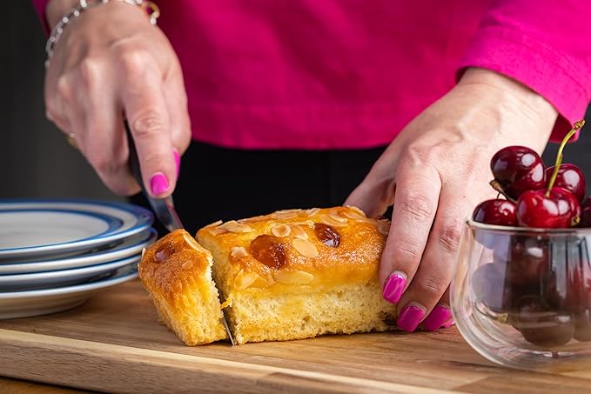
Prompt: If I'm looking through this camera, how far away is the knife seen at x=161, y=205? Use a full sentence.
Response: The knife seen at x=161, y=205 appears at a camera distance of 86.0 centimetres.

Prompt: If I'm looking through this camera, how far away is the point at x=490, y=84? Use a full sentence.
Response: The point at x=490, y=84 appears at a camera distance of 79.8 centimetres.

Prompt: If I'm looking through this camera, how far away is the point at x=590, y=318? Use a full sentence.
Response: The point at x=590, y=318 appears at a camera distance of 65.5 centimetres.

Prompt: If I'm looking through this camera, how far away is the red cherry seen at x=547, y=209? Use a full sentence.
Response: The red cherry seen at x=547, y=209 appears at a camera distance of 64.9 centimetres.

